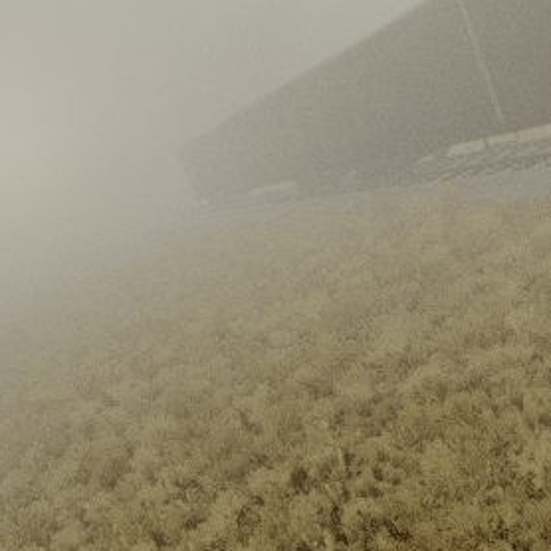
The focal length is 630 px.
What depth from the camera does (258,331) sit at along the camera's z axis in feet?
45.0

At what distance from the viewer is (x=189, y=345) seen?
1452 centimetres

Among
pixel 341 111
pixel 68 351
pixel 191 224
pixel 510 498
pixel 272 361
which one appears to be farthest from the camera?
pixel 191 224

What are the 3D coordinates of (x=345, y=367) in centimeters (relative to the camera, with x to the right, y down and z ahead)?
(107, 149, 1039)

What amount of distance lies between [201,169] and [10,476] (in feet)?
98.1

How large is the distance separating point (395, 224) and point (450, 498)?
13.5 m

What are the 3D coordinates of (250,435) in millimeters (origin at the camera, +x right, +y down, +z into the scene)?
(-400, 2309, 9147)

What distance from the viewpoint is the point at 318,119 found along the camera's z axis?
24.0 m

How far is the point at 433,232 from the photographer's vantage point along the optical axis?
15.3 meters

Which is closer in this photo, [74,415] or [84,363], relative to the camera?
[74,415]

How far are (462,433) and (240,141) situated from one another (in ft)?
85.0

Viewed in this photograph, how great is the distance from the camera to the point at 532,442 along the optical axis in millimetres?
6288

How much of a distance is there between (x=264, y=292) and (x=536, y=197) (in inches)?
276

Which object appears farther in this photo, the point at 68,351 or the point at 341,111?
the point at 341,111

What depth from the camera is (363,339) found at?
10.9 meters

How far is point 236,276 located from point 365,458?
43.0 feet

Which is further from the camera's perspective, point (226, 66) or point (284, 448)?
point (226, 66)

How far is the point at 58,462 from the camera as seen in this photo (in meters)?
11.2

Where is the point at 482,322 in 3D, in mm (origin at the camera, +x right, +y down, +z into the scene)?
(2871, 669, 9417)

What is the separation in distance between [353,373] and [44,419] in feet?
26.3

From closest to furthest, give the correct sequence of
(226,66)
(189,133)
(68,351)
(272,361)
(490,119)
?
1. (272,361)
2. (490,119)
3. (68,351)
4. (226,66)
5. (189,133)
